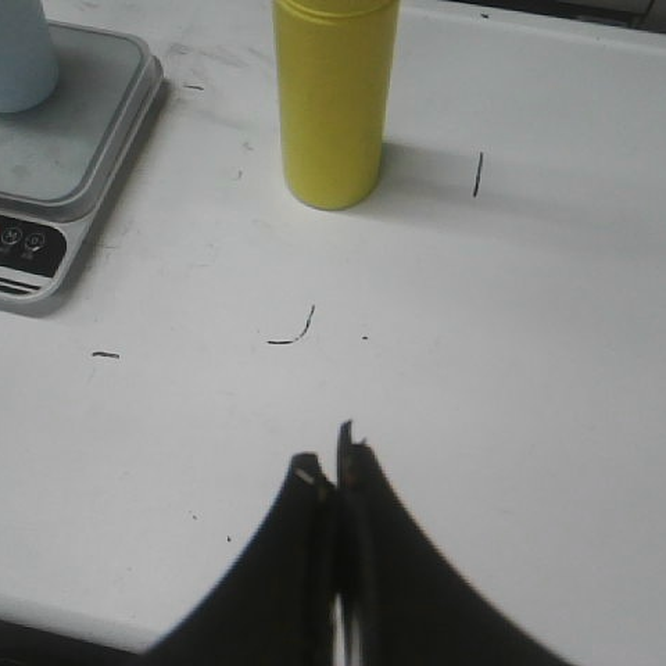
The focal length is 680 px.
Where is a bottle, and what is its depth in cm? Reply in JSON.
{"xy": [333, 42], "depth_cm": 31.5}
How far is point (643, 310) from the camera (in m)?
0.410
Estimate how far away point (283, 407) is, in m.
0.378
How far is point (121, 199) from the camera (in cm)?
44.1
